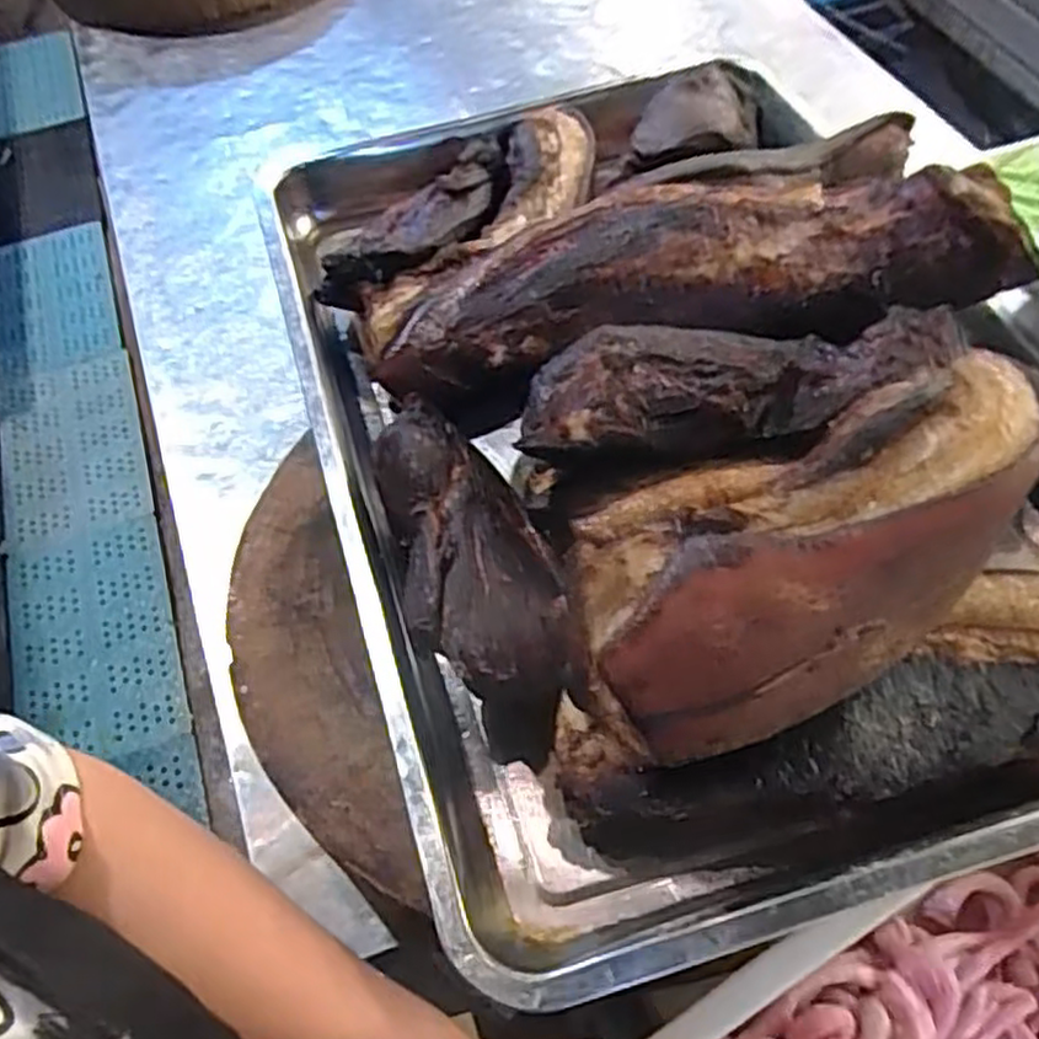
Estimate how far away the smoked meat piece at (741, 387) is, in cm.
40.4
